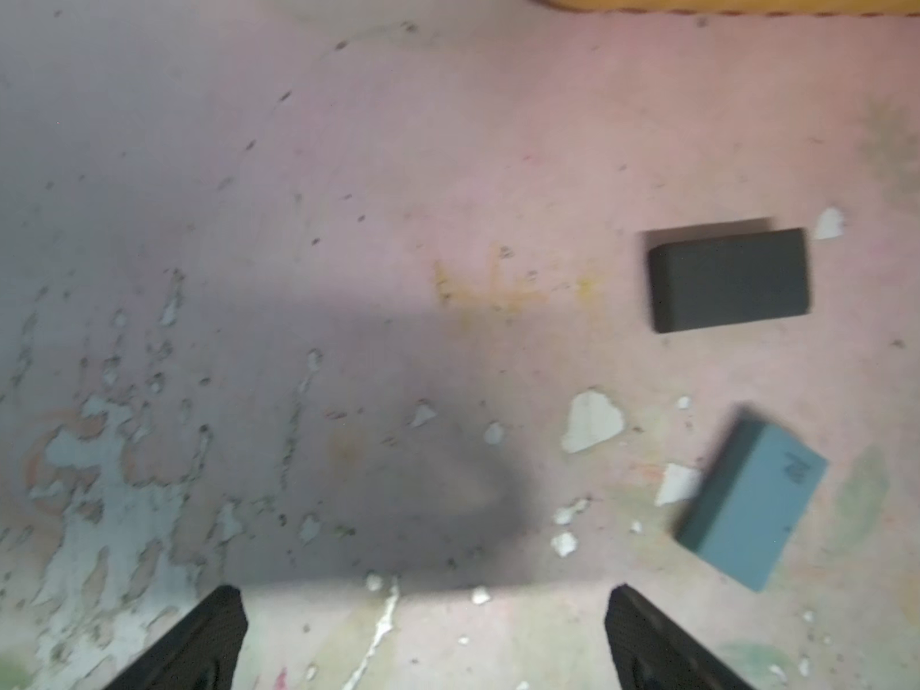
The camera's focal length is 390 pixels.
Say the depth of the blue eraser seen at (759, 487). roughly 11.5 centimetres
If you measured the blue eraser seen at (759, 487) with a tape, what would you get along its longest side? roughly 4.3 centimetres
